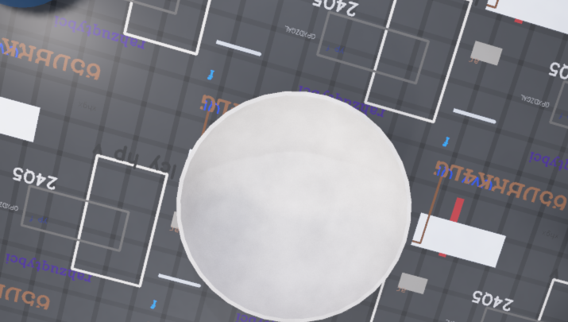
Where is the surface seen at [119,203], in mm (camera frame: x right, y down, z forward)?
(-149, 38, 332)

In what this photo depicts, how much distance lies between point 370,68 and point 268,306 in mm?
222

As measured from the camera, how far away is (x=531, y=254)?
322mm

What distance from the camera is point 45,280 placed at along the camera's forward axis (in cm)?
34.0

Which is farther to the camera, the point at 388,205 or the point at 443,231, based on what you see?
the point at 443,231

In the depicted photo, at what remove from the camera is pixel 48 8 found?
12.66 inches

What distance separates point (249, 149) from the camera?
0.31 meters

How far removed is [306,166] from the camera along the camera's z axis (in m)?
0.32

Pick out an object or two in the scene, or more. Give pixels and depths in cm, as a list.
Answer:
- bowl (293, 207): 32.3 cm

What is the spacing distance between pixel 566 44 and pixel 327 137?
227 mm

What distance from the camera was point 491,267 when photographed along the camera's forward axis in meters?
0.32

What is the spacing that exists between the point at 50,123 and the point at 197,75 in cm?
13.8

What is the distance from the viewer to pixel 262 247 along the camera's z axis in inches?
12.78

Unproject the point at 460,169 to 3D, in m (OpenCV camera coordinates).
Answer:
(0.161, 0.008, 0.319)

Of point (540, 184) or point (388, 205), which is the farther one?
point (540, 184)

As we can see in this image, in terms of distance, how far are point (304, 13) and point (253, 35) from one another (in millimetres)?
48

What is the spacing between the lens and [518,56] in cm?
31.0
